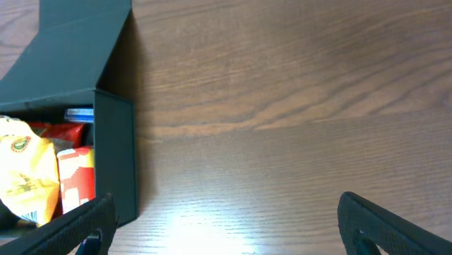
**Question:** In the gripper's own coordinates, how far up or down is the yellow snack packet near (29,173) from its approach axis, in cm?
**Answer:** 11.8 cm down

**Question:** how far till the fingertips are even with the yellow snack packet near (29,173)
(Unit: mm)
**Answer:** 185 mm

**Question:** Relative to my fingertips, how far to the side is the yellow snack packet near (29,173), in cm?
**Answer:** 27.1 cm left

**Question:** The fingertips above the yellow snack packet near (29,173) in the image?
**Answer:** no

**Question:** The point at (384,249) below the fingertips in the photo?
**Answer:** yes

